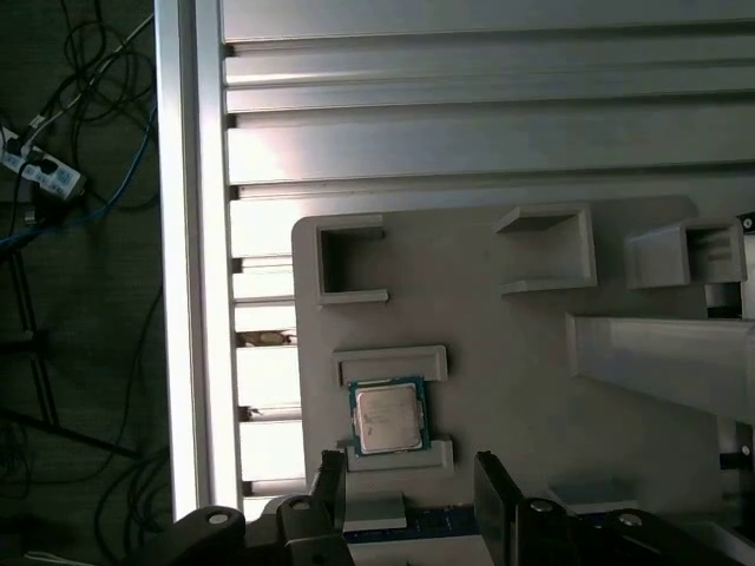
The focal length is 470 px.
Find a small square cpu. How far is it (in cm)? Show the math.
Pixel: (389, 407)
Opposite edges: (352, 419), (426, 412)
Size in pixels = sqrt((426 - 352)**2 + (419 - 412)**2) = 74 px
True size ~ 3.7 cm
Depth = focal length * true size / size in pixels = 470 * 3.7 / 74 = 23.5 cm
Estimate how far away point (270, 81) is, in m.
0.256
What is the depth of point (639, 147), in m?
0.256
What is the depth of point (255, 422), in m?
0.251
